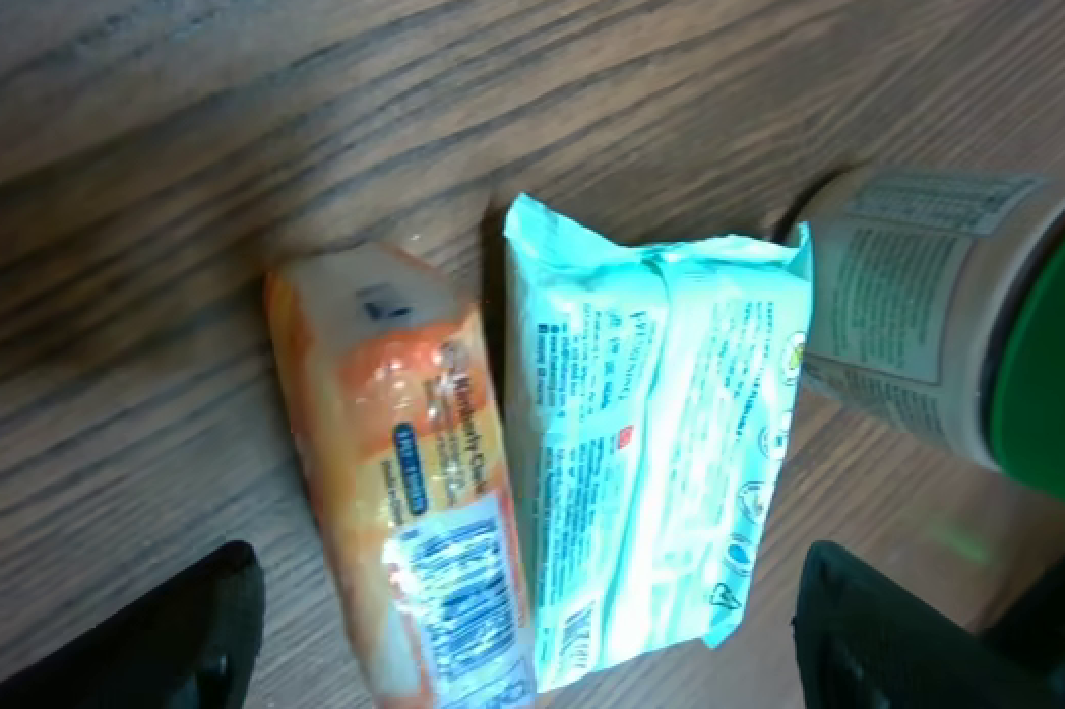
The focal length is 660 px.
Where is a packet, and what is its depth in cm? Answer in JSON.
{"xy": [661, 326], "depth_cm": 13.3}
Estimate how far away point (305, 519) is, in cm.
13.9
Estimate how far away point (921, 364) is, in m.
0.14
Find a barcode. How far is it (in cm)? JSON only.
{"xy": [458, 557], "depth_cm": 9.3}
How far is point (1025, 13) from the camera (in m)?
0.19
